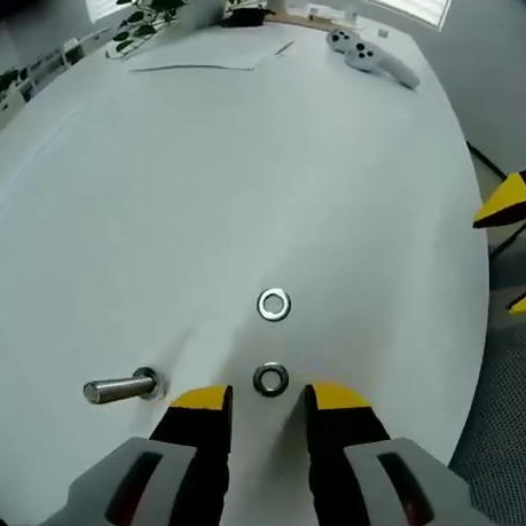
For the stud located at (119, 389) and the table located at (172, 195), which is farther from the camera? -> The table.
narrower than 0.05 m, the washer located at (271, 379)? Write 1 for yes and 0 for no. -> 1
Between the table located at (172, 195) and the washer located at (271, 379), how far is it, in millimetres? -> Roughly 144 mm.
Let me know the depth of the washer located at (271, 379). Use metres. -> Roughly 0.127 m.
